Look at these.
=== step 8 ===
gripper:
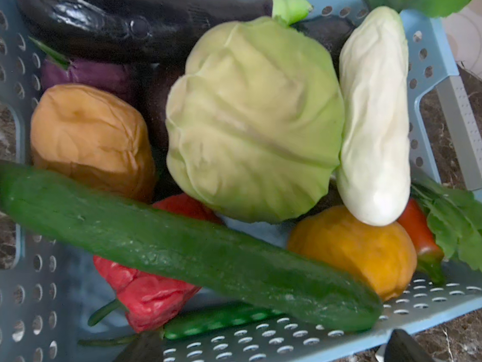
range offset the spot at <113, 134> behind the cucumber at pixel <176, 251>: 2.8 centimeters.
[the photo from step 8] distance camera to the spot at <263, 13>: 17.3 centimeters.
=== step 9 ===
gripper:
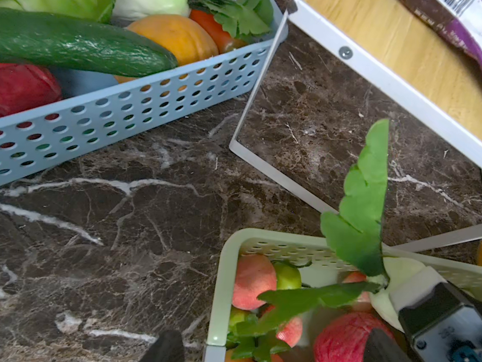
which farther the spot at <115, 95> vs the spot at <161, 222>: The spot at <161, 222>.
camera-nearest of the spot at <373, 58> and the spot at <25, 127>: The spot at <373, 58>.
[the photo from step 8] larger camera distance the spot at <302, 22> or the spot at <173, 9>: The spot at <302, 22>.
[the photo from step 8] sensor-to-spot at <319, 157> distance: 12.9 centimeters.
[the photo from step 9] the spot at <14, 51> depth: 18.5 centimeters.
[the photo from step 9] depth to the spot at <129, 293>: 23.6 centimeters.
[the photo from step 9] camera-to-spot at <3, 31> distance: 18.2 centimeters.
